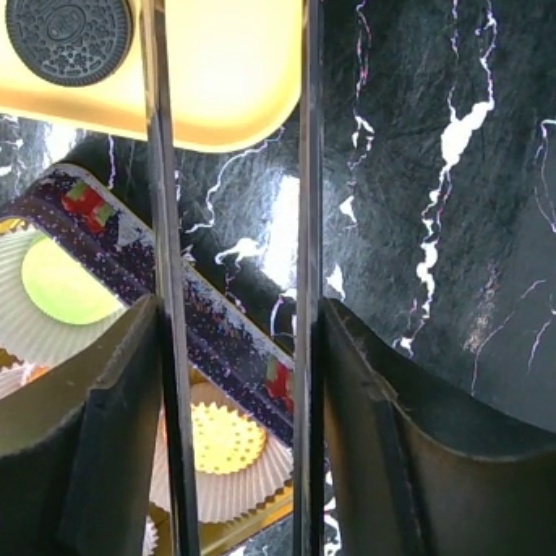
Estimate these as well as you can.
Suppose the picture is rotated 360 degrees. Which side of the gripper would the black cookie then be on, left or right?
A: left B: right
A
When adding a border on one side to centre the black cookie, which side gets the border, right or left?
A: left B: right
A
